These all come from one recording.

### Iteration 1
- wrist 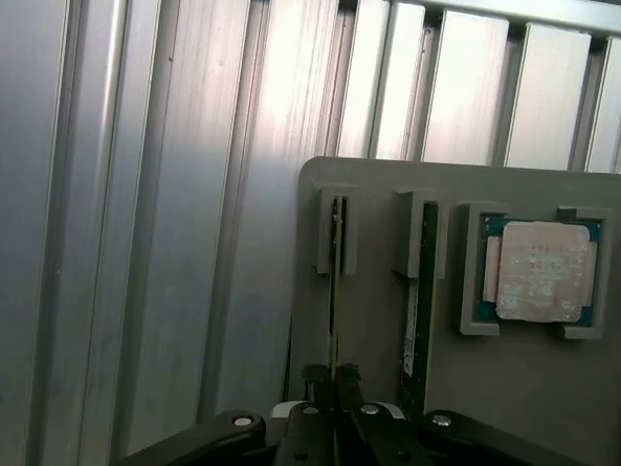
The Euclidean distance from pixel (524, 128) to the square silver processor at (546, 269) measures 68 millimeters.
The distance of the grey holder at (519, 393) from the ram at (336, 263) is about 114 millimeters.
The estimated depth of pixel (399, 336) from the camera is 189 millimeters.

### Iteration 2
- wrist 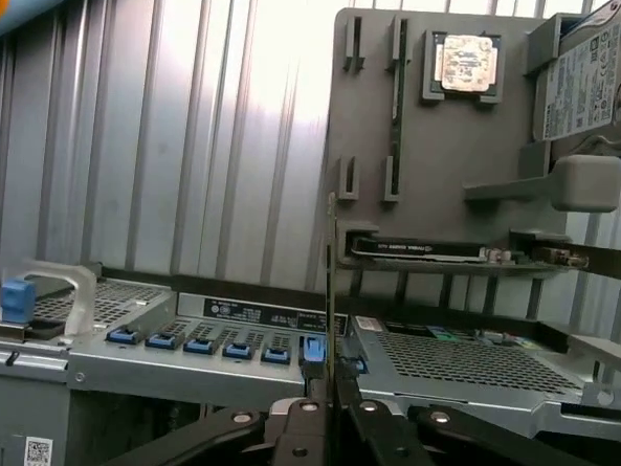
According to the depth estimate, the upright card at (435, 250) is 279 millimeters from the camera.

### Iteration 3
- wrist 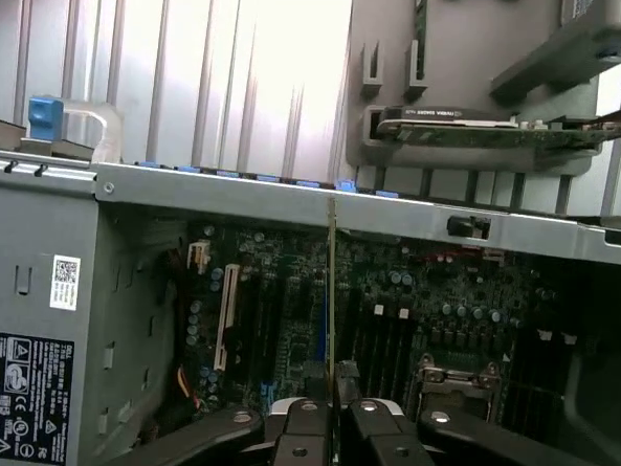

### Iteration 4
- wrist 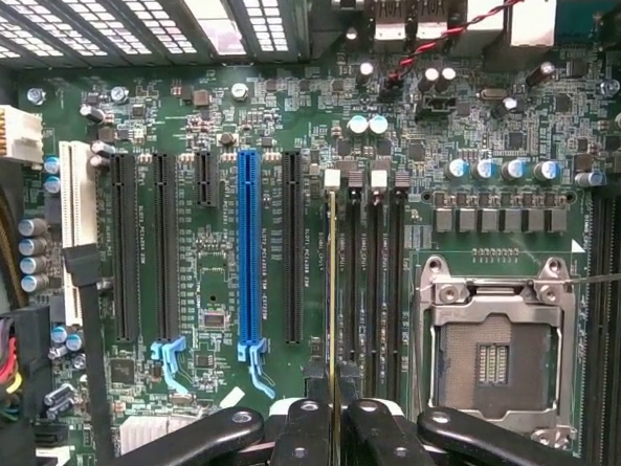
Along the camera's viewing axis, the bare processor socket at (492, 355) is 196 millimeters out.

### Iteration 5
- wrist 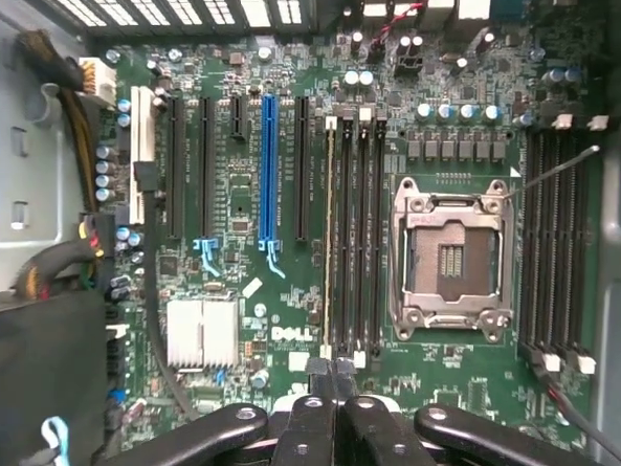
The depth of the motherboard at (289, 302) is 268 millimeters.
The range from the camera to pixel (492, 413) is 262 millimeters.
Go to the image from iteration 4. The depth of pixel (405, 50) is 189 millimeters.
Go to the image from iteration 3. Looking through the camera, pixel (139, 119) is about 353 millimeters away.
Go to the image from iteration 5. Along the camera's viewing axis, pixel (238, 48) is 269 millimeters out.
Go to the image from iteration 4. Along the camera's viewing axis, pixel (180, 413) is 204 millimeters out.
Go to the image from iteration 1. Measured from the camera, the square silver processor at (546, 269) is 176 millimeters away.
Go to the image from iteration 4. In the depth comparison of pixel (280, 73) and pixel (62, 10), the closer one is pixel (62, 10).
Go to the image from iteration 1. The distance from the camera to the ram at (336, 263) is 162 millimeters.
